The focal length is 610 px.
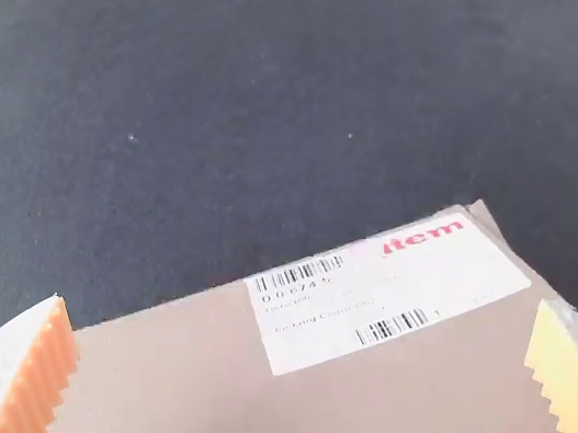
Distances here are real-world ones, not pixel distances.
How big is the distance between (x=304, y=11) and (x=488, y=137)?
145 mm

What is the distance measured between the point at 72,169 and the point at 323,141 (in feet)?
0.449

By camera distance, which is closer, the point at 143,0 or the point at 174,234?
the point at 174,234

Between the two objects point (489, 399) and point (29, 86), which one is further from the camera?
point (29, 86)

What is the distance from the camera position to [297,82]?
332mm

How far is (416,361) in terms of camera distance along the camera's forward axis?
0.151 metres

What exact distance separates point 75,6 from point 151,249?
22.9 centimetres

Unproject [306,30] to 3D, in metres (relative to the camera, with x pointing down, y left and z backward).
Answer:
(-0.114, -0.010, -0.355)

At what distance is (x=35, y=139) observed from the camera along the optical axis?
329 mm

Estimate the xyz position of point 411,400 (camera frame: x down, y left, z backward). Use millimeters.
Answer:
(47, -31, -145)

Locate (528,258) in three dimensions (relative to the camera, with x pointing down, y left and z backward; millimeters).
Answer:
(19, -111, -263)

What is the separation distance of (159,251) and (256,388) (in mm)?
142

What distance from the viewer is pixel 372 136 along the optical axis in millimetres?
306

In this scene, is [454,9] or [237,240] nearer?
[237,240]

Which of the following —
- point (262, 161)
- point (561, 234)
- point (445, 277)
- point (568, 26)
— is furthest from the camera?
point (568, 26)

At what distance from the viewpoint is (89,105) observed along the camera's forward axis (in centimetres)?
33.8

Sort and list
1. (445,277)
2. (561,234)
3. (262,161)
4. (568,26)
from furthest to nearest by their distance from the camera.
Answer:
(568,26), (262,161), (561,234), (445,277)

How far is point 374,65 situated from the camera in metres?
0.334

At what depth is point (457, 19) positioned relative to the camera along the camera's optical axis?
0.353 m

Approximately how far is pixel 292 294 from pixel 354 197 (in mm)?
129

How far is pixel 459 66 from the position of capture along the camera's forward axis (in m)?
0.330

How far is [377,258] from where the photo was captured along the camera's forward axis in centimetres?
16.8

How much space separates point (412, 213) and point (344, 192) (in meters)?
0.034
